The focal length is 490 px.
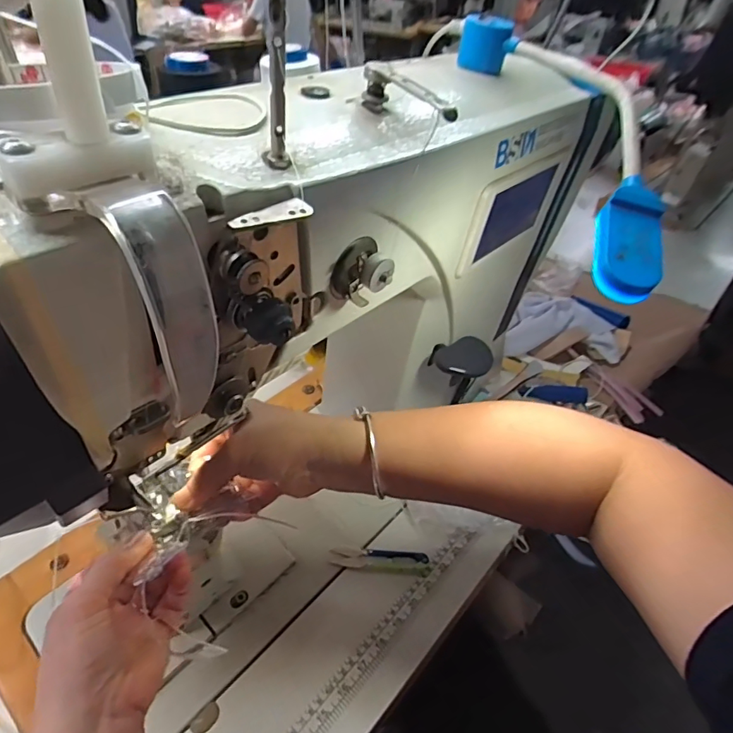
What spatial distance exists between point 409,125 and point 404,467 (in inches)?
8.34

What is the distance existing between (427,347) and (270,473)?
0.227 metres

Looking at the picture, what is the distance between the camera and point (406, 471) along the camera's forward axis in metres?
0.323

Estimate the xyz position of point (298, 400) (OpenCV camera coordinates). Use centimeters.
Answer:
(-9.2, 4.6, 66.6)

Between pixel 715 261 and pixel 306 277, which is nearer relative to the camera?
pixel 306 277

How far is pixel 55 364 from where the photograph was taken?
0.603 ft

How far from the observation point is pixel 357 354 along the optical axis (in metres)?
0.521

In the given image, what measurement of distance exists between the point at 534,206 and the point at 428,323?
140mm

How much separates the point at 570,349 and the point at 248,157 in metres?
0.677

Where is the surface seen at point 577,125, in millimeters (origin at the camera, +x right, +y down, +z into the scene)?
(178, -203, 415)

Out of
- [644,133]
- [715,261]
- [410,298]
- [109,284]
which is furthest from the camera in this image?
[644,133]

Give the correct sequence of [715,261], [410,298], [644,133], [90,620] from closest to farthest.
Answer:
[90,620] → [410,298] → [715,261] → [644,133]

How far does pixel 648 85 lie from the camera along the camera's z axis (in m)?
2.148

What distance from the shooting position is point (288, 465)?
12.41 inches

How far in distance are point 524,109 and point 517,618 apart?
681 mm

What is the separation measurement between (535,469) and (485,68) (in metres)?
0.300

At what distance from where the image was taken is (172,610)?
0.324 meters

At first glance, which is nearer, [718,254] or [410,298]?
[410,298]

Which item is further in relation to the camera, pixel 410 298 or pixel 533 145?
pixel 410 298

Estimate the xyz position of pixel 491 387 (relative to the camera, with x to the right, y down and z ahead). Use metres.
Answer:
(0.188, 0.032, 0.738)

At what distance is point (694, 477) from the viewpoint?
0.298 metres

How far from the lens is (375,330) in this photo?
0.478 meters

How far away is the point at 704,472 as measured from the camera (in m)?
0.298
